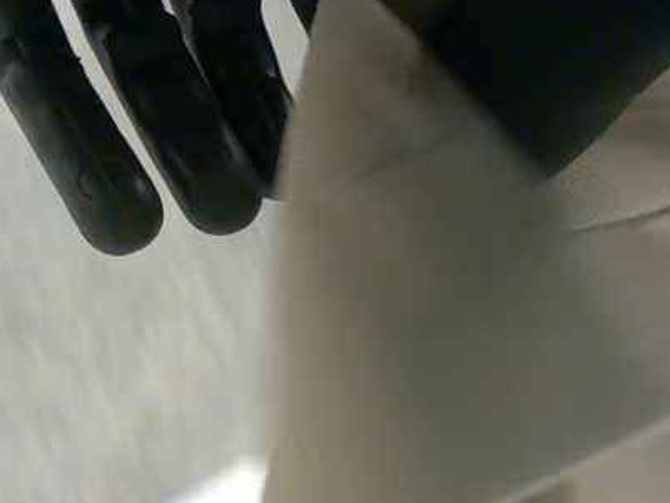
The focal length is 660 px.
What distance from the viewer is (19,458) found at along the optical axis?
2.140 ft

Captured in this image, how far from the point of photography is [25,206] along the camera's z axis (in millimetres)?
653

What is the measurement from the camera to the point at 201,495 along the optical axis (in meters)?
0.719

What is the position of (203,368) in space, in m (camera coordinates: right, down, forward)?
(-0.147, 0.130, 0.724)

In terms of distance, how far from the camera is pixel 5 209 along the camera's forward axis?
64.6 centimetres

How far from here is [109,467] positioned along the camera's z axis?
68.7 cm

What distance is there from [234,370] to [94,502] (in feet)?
0.660

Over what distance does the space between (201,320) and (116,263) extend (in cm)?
11.2

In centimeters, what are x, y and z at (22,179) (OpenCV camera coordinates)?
(-32.0, -7.4, 65.1)

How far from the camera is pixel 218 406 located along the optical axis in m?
0.731

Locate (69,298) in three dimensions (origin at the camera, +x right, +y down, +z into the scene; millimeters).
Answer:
(-278, 49, 670)

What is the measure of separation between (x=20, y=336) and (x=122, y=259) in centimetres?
12.8

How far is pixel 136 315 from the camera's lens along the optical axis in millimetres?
696

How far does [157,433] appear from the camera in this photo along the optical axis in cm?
70.6

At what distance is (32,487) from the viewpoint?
25.88 inches
